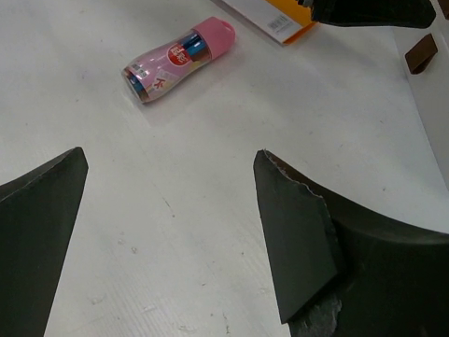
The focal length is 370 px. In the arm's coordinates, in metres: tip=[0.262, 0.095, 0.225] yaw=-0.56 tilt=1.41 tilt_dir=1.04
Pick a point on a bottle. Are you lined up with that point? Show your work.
Bottle: pixel (152, 75)
Where the gripper would land, going straight down: (213, 252)
Offset right in the picture ≈ -0.055 m
Offset up in the picture ≈ 0.169 m
Picture right, in the arm's axes = (cos(yaw), sin(yaw)) = (cos(-0.56), sin(-0.56)) = (0.847, -0.531)
Picture up, in the arm's axes = (-sin(yaw), cos(yaw)) = (0.531, 0.847)
Move = offset right · picture right + offset up · picture up = -0.055 · (0.847, -0.531) + 0.169 · (0.531, 0.847) = (0.043, 0.172) m
New position = tip + move = (0.262, 0.095) + (0.043, 0.172) = (0.305, 0.267) m
Distance to move = √(0.043² + 0.172²) = 0.177 m
Lined up (within 0.02 m)? 0.177 ≥ 0.02, so no
